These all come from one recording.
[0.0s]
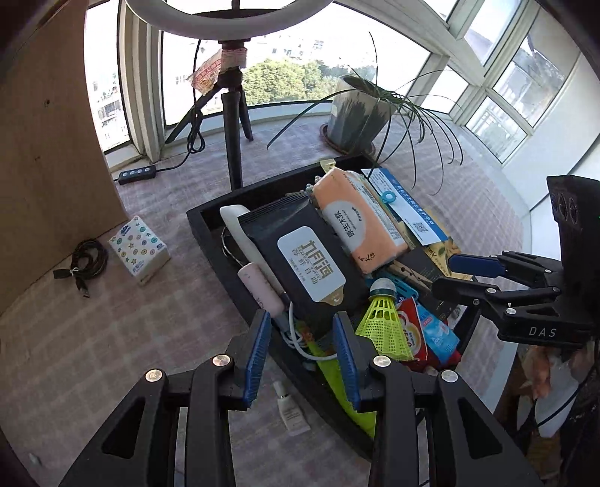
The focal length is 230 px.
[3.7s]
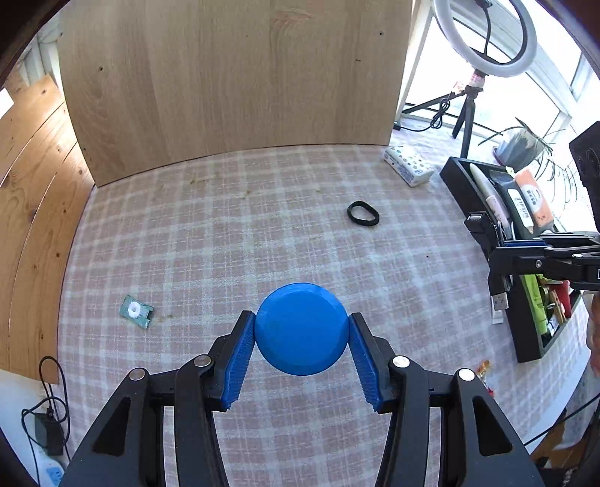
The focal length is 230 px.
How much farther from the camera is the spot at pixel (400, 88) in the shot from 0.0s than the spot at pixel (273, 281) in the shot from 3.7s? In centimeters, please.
41.1 cm.
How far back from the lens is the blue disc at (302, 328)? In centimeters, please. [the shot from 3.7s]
10.8 cm.
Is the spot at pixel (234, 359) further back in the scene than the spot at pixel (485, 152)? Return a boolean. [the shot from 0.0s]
False
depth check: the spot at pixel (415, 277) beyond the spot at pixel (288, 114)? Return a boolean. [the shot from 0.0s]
False
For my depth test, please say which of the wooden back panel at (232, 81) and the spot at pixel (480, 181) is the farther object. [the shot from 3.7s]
The spot at pixel (480, 181).
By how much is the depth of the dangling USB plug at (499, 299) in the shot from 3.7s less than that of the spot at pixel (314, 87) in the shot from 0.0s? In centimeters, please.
22.6 cm.
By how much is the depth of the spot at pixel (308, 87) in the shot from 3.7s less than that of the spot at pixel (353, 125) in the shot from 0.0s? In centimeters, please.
10.9 cm.
